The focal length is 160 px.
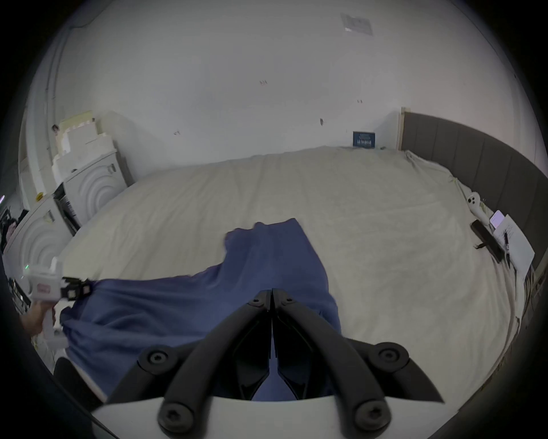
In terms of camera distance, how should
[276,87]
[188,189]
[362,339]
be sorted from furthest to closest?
1. [276,87]
2. [188,189]
3. [362,339]

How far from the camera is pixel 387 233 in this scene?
28.8 centimetres

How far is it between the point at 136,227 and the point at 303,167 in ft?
2.153

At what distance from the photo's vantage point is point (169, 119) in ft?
2.749

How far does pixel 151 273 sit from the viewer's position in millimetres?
264

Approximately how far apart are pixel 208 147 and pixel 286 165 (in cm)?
63.7

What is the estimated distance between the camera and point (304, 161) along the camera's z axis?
0.697 m

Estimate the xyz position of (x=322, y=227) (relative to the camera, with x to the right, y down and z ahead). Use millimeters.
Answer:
(100, 16, 327)

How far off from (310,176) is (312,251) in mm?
349

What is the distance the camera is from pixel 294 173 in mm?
584

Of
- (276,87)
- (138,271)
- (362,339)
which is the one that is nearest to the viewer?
(362,339)

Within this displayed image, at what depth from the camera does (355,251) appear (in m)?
0.266

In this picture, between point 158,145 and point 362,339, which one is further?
point 158,145

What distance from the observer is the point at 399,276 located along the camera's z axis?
20.8 centimetres

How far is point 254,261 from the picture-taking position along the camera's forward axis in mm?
265

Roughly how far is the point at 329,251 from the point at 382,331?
16.3 centimetres

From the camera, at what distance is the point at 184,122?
86.3 centimetres

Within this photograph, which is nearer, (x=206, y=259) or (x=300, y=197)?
(x=206, y=259)

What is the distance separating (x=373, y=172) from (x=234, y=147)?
83.5 cm

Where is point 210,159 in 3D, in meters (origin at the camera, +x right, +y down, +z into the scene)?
(-0.444, -0.423, 1.024)

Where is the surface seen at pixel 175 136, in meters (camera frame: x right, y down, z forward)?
(-0.695, -0.589, 0.918)

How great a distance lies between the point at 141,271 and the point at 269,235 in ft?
0.977

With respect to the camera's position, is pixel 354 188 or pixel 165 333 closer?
pixel 165 333
